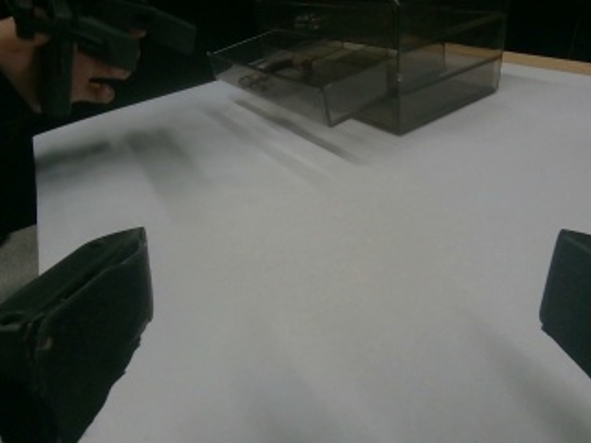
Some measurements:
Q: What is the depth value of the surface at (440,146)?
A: around 31.9 centimetres
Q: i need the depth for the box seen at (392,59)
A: around 31.3 centimetres
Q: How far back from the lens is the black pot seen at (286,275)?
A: I don't see the black pot anywhere in the frame.
